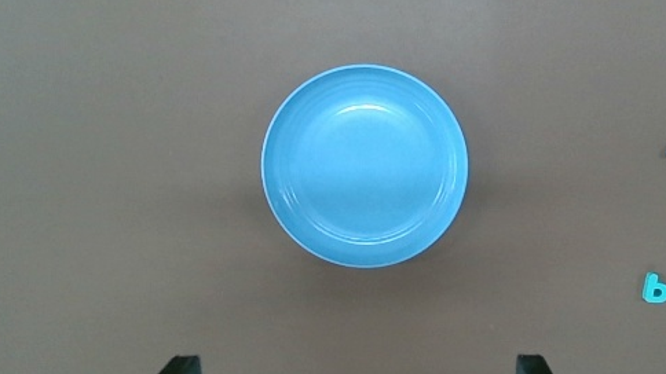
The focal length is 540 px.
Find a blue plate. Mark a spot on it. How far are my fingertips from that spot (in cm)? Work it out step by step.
Where the fingertips would meet: at (360, 366), depth ≈ 16.4 cm
Blue plate: at (363, 156), depth ≈ 52.9 cm
Ahead = object depth − fingertip depth = 52.9 − 16.4 = 36.5 cm
Right of the fingertips ≈ -1.9 cm
Down from the fingertips ≈ -7.2 cm
Total distance = √(ahead² + right² + down²) = √(36.5² + (-1.9)² + (-7.2)²) = 37.3 cm
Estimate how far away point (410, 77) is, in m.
0.49
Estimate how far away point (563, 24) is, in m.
0.52
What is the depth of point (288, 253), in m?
0.55
